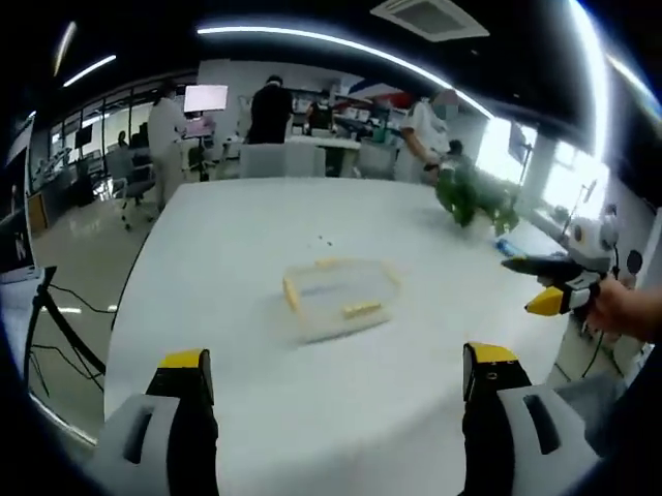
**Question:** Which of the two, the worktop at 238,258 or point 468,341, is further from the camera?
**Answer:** the worktop at 238,258

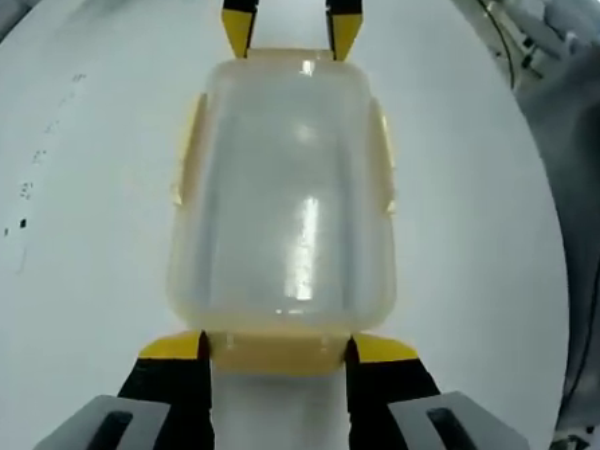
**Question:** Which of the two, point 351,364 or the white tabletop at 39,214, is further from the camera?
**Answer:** the white tabletop at 39,214

